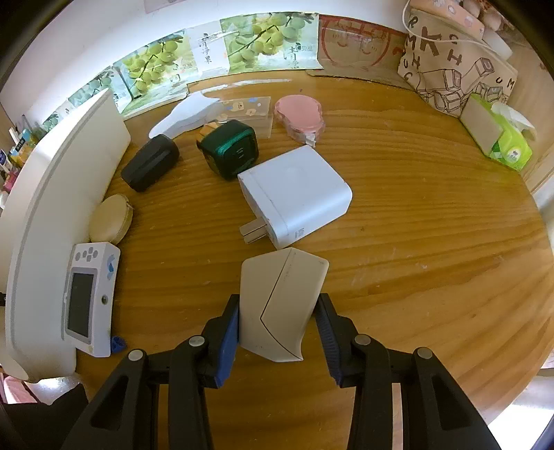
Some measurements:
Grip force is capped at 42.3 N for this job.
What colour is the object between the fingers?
Beige
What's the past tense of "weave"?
Wove
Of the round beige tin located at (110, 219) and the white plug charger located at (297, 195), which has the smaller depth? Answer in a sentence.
Measured from the camera, the closer of the round beige tin located at (110, 219) and the white plug charger located at (297, 195) is the white plug charger.
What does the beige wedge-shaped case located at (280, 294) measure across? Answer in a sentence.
A gripper closing on the beige wedge-shaped case located at (280, 294) needs an opening of about 3.7 cm.
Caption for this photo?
A black gripper reaches over a wooden table scattered with small items.
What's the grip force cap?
42.3 N
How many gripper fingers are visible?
Two
